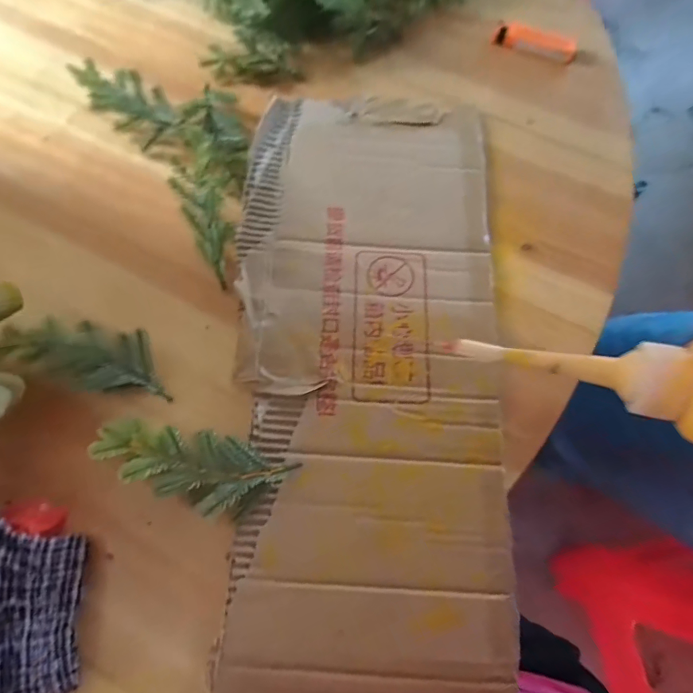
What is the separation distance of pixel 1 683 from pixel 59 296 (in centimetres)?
23.7

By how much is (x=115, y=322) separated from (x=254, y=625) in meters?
0.225

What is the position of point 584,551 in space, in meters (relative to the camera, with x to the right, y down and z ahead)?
(0.403, 0.346, 0.780)

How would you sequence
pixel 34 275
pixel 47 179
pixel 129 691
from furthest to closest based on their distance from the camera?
pixel 47 179
pixel 34 275
pixel 129 691

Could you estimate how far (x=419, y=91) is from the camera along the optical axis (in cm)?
43.9

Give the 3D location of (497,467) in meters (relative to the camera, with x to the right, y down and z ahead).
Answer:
(0.099, 0.080, 0.302)

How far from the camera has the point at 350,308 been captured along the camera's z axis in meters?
0.343

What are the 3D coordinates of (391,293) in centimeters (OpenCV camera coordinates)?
(3.4, -4.0, 34.9)

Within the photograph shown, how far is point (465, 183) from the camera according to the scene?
0.386 metres

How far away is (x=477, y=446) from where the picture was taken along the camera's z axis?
0.308 metres

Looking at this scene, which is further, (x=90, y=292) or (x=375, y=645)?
(x=90, y=292)

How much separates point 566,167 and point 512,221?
0.255 ft

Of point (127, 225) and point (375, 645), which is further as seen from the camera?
point (127, 225)

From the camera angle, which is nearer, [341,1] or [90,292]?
[90,292]

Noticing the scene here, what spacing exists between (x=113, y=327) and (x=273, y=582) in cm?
20.8

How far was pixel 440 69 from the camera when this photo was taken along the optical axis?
1.480 ft

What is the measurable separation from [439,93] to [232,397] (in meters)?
0.343

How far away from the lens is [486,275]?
353 mm

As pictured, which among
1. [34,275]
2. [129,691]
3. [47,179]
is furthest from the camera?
[47,179]

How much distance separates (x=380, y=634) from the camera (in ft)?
0.868

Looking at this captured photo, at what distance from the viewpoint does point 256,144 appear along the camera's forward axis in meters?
0.390

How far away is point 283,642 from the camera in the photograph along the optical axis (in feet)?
0.869

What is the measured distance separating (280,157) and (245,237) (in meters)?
0.084
